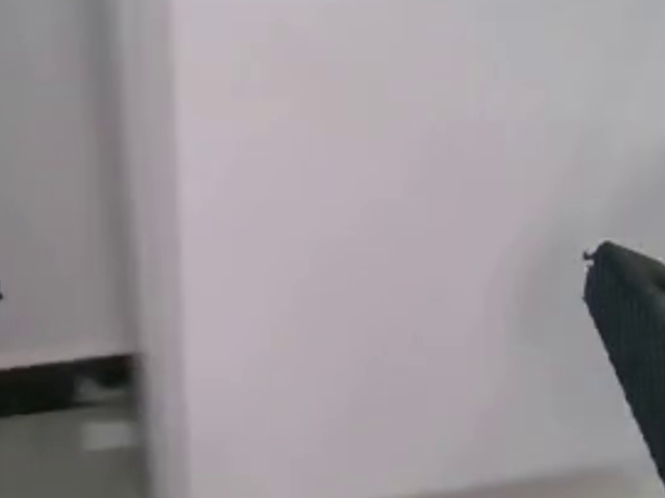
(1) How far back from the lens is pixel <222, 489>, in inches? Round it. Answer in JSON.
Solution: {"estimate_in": 21}
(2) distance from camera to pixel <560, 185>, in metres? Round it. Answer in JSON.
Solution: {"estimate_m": 0.44}
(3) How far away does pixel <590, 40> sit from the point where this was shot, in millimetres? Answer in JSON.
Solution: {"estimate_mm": 387}
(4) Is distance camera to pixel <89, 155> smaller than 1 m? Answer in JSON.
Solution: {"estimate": true}
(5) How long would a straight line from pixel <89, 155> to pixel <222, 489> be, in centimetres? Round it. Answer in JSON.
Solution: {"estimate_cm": 28}
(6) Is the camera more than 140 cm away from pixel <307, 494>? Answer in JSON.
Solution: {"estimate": false}
